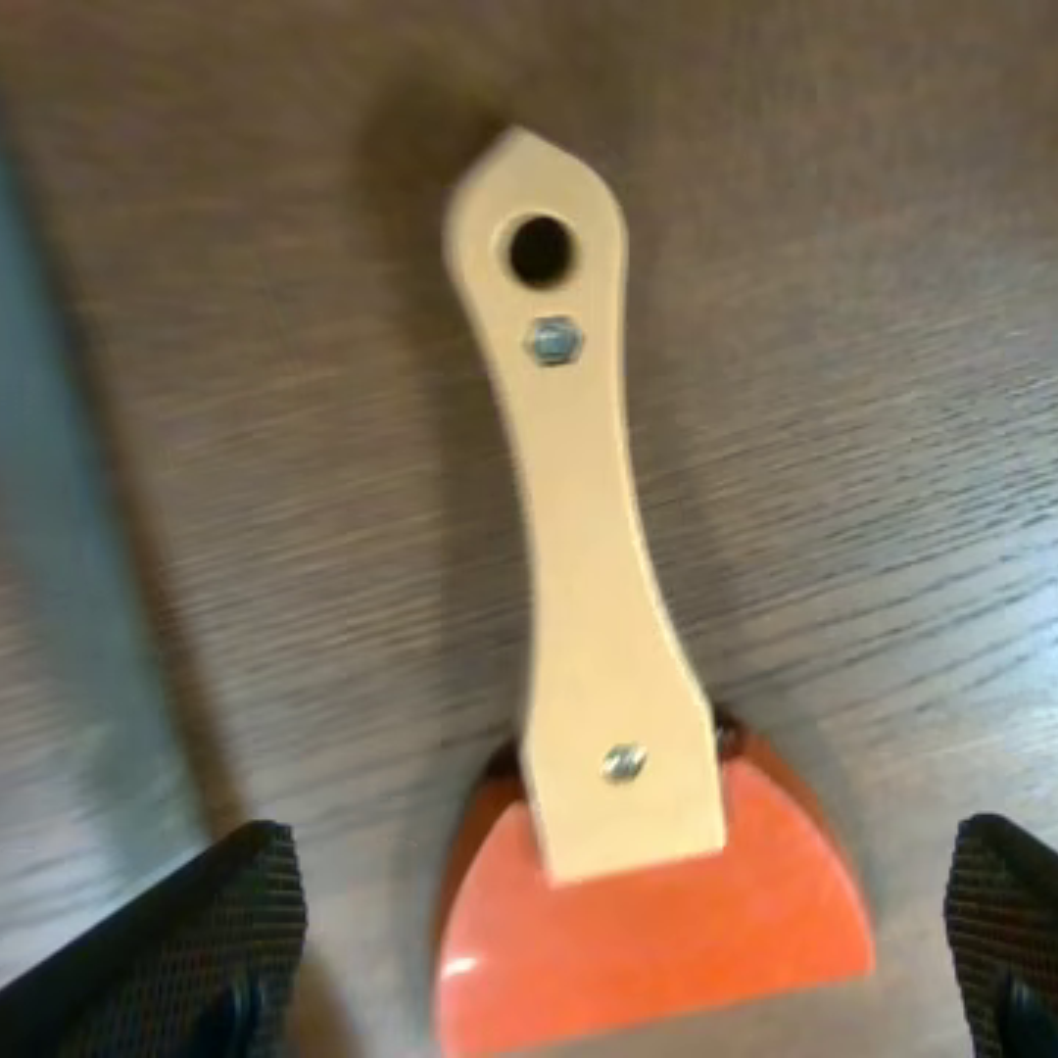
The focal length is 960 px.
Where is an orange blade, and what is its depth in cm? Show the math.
Pixel: (709, 930)
Edge pixels: (443, 941), (839, 854)
Span in pixels = √((839 - 443)² + (941 - 854)²) = 405 px
Actual span ≈ 8.0 cm
Distance = focal length × actual span / span in pixels = 960 × 8.0 / 405 = 19.0 cm
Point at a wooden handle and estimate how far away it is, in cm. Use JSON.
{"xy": [618, 718], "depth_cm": 16.6}
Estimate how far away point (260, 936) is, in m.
0.085
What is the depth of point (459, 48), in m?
0.139
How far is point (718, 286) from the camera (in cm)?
15.7
